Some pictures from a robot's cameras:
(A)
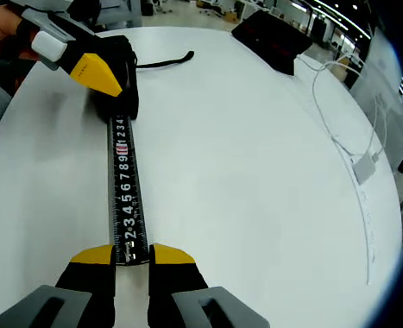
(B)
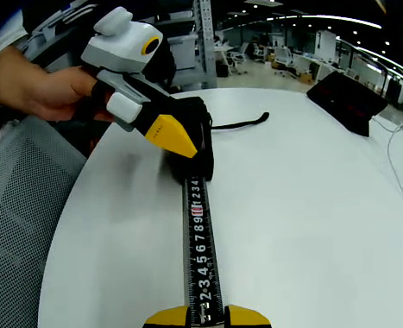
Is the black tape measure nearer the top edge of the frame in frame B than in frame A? no
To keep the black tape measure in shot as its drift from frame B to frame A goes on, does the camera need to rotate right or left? left
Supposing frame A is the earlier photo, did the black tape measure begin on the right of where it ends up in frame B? no
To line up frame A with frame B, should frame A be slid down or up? down
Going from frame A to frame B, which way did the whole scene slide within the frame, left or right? right
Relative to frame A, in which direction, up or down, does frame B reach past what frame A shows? up
